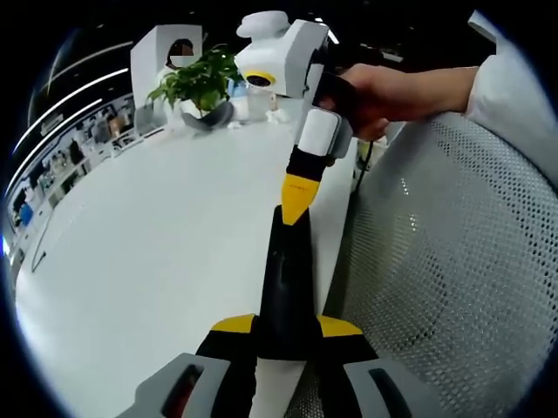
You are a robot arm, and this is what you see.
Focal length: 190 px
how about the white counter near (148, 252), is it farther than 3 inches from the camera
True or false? True
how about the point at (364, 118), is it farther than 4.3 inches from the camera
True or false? True
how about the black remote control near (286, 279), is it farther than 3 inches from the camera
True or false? True
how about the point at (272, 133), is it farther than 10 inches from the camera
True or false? True
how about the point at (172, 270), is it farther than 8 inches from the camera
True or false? False
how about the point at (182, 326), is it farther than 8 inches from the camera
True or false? False
